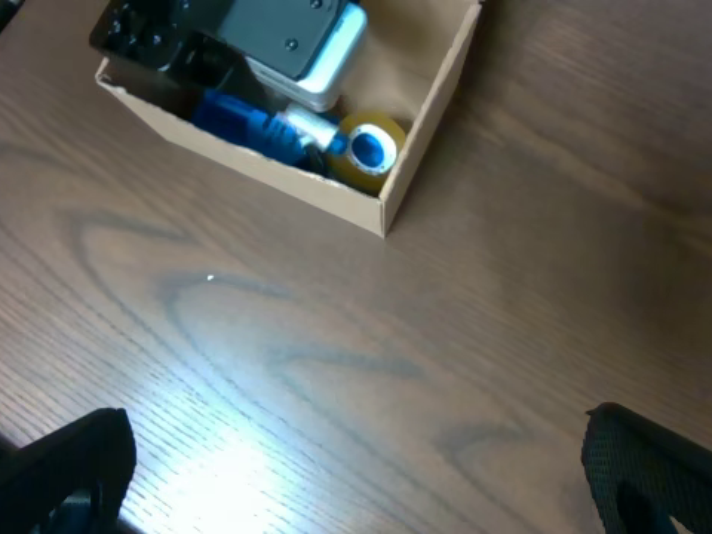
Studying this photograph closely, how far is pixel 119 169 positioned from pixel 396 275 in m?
0.235

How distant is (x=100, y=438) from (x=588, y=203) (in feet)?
1.170

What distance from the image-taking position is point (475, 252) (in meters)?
0.356

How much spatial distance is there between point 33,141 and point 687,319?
1.712ft

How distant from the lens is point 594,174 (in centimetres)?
35.9

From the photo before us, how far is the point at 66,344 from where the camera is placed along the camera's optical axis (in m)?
0.365

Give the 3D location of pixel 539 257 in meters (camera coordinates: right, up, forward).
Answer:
(0.135, 0.007, 0.353)

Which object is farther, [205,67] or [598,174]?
[598,174]

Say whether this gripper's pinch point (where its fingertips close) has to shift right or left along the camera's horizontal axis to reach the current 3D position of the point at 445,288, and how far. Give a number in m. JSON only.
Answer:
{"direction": "right", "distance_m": 0.067}

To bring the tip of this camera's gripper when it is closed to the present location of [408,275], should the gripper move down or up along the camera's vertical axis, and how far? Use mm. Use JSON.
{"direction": "up", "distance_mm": 28}

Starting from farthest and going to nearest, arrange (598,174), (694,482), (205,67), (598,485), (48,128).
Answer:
(48,128), (598,174), (205,67), (598,485), (694,482)

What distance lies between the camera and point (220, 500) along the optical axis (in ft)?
1.127

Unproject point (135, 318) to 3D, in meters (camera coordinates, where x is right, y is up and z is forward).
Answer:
(-0.167, -0.039, 0.364)

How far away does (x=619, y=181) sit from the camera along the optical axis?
0.357m

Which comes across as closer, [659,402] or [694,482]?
[694,482]

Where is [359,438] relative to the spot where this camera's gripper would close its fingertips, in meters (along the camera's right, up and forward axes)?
(0.004, -0.088, 0.249)

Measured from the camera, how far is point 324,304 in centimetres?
35.7

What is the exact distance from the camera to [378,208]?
0.276 m

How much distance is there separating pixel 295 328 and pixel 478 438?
0.152 meters

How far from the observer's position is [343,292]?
0.358 m

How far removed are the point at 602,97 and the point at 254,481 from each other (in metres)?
0.387

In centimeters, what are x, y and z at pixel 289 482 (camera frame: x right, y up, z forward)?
(-4.7, -15.4, 34.2)

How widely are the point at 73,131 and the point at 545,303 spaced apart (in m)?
0.394

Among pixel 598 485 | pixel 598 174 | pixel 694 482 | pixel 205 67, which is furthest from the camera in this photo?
pixel 598 174

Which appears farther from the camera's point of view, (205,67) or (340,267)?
(340,267)

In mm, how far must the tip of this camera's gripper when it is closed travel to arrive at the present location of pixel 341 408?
261

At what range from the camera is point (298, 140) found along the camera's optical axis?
34.2 cm
